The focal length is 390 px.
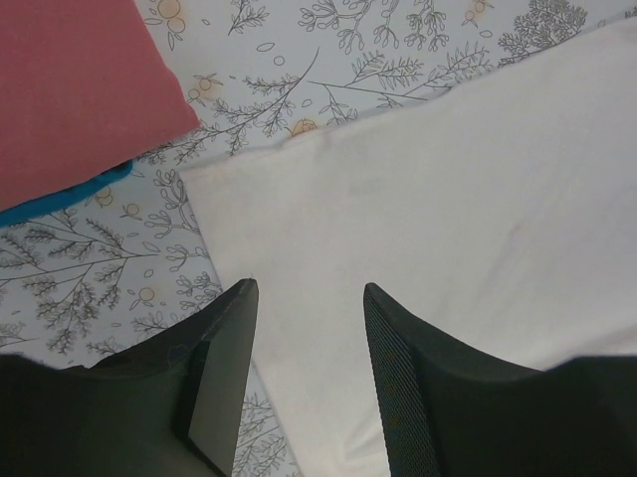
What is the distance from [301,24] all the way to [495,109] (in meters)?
0.145

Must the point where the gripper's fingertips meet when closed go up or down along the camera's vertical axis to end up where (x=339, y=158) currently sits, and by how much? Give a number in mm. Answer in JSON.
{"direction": "up", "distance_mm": 73}

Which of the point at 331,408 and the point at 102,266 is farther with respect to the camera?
the point at 331,408

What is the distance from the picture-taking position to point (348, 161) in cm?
25.8

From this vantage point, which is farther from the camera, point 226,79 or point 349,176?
point 349,176

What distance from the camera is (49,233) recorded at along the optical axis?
233 mm

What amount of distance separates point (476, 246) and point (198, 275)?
197 millimetres

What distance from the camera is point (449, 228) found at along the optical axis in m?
0.278

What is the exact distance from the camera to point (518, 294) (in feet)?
0.975

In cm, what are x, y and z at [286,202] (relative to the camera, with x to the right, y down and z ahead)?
(-1.6, -2.6, 25.6)

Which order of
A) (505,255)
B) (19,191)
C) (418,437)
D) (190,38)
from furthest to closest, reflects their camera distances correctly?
(505,255)
(190,38)
(19,191)
(418,437)

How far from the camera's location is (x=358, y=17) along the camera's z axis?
0.805ft

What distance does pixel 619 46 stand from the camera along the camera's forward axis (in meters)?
0.280

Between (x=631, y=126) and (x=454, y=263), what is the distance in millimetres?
173

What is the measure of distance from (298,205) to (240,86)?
0.267ft

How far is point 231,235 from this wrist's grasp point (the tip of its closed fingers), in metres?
0.117

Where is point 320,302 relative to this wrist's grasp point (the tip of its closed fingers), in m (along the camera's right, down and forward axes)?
(0.009, 0.024, 0.121)

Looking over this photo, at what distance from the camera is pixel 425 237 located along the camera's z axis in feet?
0.906

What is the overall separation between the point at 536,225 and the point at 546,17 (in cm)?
14.5

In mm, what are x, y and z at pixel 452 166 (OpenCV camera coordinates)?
(99, -53, 271)

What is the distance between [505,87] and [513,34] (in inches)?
1.41

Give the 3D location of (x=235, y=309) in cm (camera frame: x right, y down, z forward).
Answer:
(-2.2, 1.9, 11.3)

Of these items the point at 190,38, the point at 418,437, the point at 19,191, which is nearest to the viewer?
the point at 418,437

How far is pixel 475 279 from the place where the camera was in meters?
0.289

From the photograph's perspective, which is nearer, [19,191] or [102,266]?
[19,191]

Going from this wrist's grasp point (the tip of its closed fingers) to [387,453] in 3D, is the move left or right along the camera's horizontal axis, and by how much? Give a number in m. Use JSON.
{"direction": "right", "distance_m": 0.022}

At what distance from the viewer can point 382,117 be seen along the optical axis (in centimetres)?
25.8
